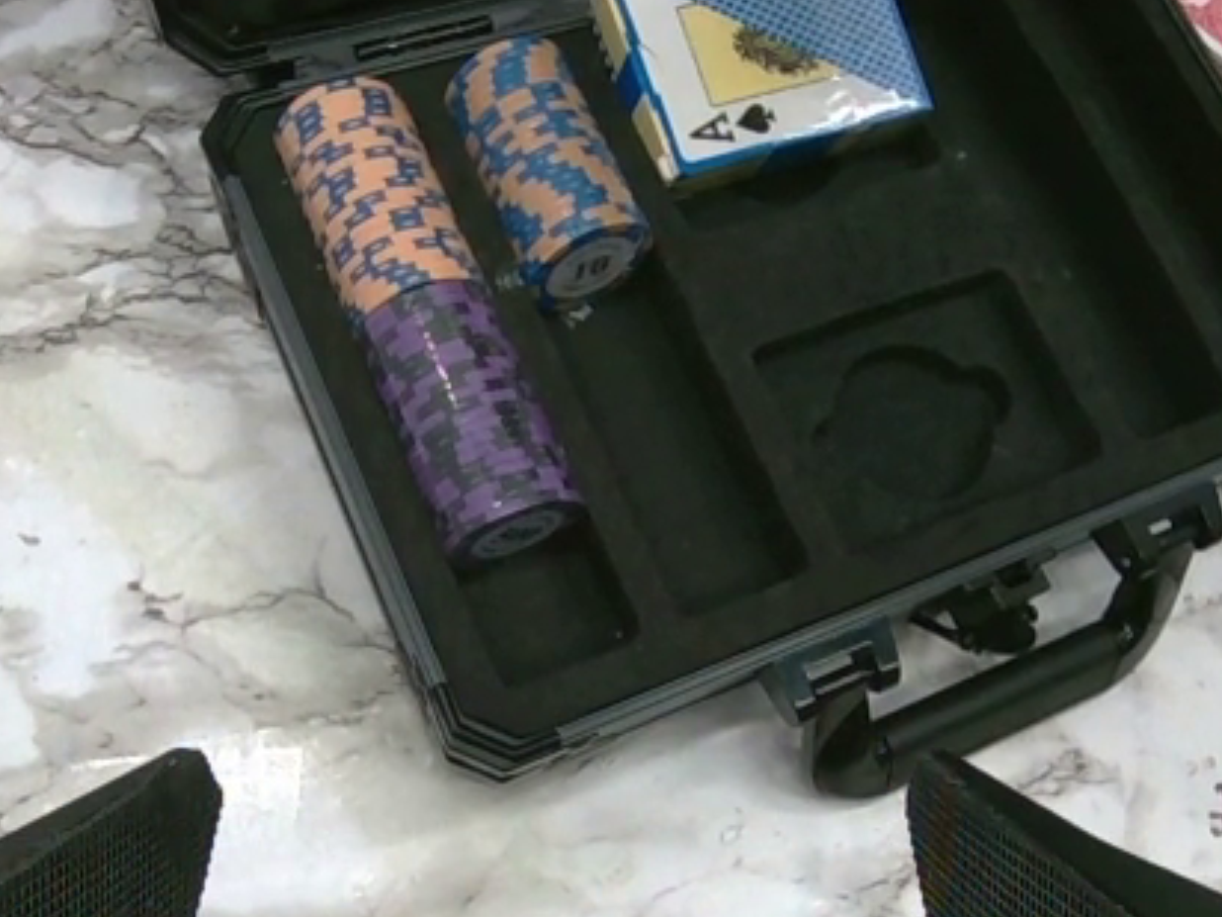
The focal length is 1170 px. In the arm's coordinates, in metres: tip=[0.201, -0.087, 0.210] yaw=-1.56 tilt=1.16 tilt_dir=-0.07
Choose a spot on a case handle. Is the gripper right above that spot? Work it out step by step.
Case handle: pixel (861, 752)
Spot straight below the gripper: (464, 880)
Offset right in the picture ≈ 0.111 m
Offset up in the picture ≈ 0.036 m
Picture right, in the arm's axes = (cos(yaw), sin(yaw)) = (cos(-1.56), sin(-1.56)) = (0.011, -1.000)
Picture up, in the arm's axes = (-sin(yaw), cos(yaw)) = (1.000, 0.011)
Move = offset right × picture right + offset up × picture up = 0.111 × (0.011, -1.000) + 0.036 × (1.000, 0.011) = (0.037, -0.111) m
New position = tip + move = (0.201, -0.087) + (0.037, -0.111) = (0.238, -0.198) m
Length of the move = √(0.037² + (-0.111)²) = 0.117 m
Lined up (within 0.02 m)? 0.117 ≥ 0.02, so no
